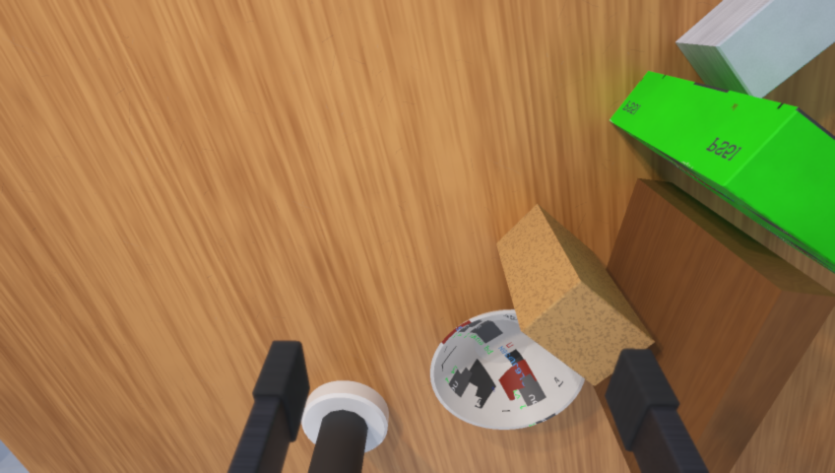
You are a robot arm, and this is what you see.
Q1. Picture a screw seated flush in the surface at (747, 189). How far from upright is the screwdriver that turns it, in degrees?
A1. 0°

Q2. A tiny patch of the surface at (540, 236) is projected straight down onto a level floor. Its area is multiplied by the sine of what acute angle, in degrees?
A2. 0°

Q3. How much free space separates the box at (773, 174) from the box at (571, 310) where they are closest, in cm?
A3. 8 centimeters

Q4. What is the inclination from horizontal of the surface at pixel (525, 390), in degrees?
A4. 47°

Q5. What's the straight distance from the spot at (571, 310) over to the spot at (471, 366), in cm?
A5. 19 centimeters

